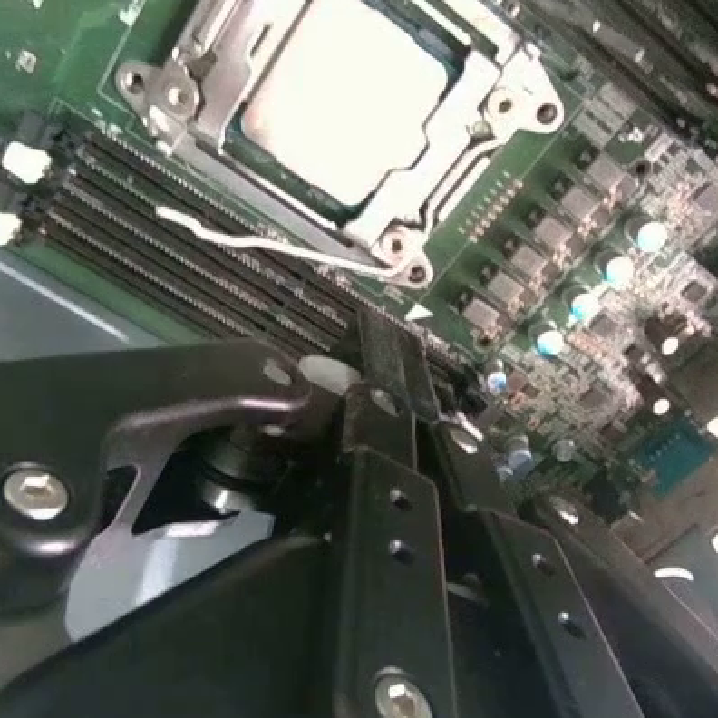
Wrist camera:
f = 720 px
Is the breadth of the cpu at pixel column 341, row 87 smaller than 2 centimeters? Nope.
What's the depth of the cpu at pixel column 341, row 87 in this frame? 18.3 centimeters.
